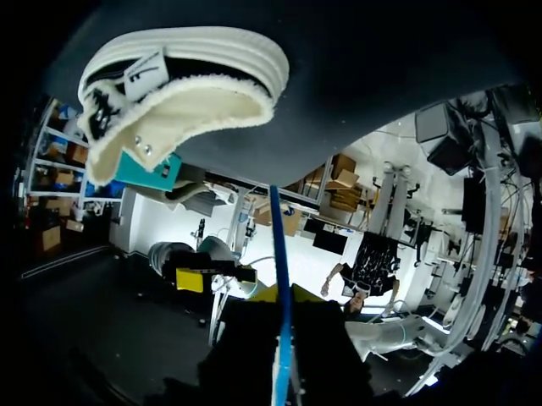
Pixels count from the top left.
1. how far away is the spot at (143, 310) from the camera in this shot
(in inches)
97.4 inches
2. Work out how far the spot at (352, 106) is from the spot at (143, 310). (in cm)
433.1 centimeters
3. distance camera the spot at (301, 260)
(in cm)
339.3 centimeters
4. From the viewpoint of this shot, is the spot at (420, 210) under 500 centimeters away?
yes
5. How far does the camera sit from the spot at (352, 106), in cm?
12.9 centimeters
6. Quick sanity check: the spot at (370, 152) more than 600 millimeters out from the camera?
yes
